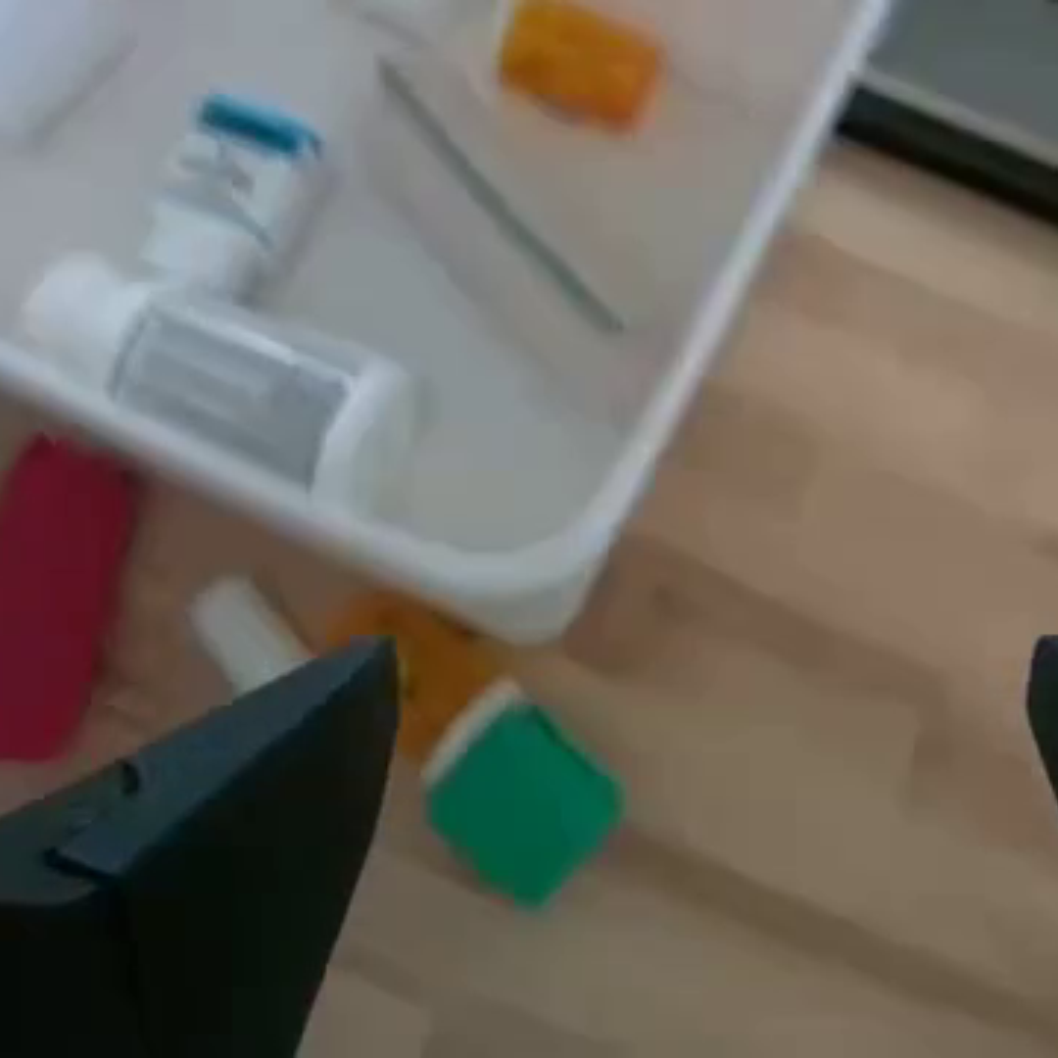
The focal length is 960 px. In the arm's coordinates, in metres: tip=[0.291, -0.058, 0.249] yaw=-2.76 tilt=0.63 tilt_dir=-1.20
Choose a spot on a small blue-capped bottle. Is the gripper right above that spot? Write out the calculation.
Small blue-capped bottle: at (233, 163)
Spot straight below the gripper: (667, 769)
Gap right in the picture ≈ -0.174 m
Gap up in the picture ≈ 0.229 m
Picture right, in the arm's axes = (cos(yaw), sin(yaw)) = (cos(-2.76), sin(-2.76)) = (-0.928, -0.372)
Picture up, in the arm's axes = (-sin(yaw), cos(yaw)) = (0.372, -0.928)
Move = gap right * picture right + gap up * picture up = -0.174 * (-0.928, -0.372) + 0.229 * (0.372, -0.928) = (0.247, -0.148) m
New position = tip + move = (0.291, -0.058) + (0.247, -0.148) = (0.538, -0.206) m
Distance to move = sqrt(0.247^2 + (-0.148)^2) = 0.288 m
Lined up (within 0.02 m)? 0.288 >= 0.02, so no
